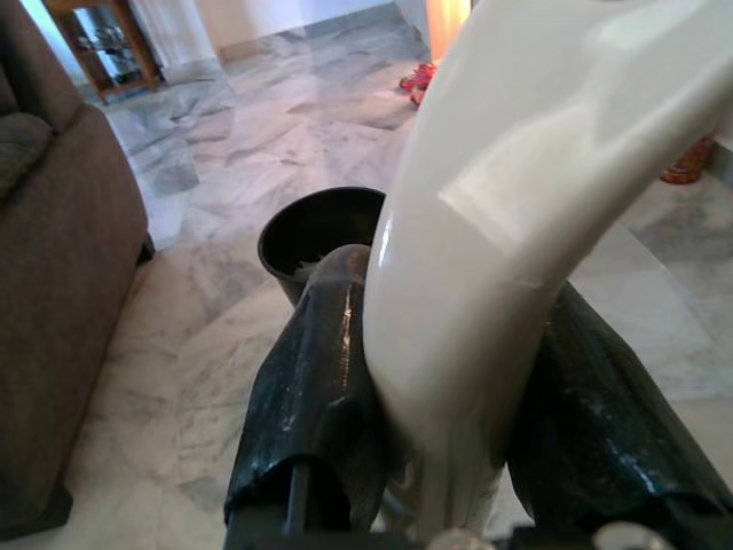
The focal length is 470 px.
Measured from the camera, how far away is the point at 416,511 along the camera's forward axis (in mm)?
73

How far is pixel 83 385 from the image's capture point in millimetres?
932

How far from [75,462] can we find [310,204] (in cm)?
71.0

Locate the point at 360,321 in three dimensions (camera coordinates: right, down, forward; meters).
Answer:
(-0.001, 0.008, 0.067)

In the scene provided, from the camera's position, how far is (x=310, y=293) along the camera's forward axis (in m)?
0.073

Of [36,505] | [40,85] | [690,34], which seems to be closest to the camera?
[690,34]

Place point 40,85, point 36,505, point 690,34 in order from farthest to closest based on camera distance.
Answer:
point 40,85, point 36,505, point 690,34

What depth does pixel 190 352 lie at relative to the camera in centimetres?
109.3

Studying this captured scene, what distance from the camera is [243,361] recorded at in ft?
3.416

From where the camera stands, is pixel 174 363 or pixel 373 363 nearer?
pixel 373 363

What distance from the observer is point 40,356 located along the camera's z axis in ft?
2.704

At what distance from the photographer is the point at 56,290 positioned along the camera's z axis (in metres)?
0.880

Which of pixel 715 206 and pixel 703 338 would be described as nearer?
pixel 703 338

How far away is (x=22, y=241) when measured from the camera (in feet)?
2.732

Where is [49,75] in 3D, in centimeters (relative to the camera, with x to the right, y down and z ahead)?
(-70.3, -42.9, 102.9)

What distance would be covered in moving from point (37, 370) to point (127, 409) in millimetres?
236

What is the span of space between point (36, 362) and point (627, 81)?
0.993 meters

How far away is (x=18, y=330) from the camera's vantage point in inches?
31.54

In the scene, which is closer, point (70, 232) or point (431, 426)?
point (431, 426)

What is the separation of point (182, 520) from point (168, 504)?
0.146 ft

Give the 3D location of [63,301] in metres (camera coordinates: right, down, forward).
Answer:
(-0.586, 0.064, 0.893)

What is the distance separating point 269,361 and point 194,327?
117.1 cm
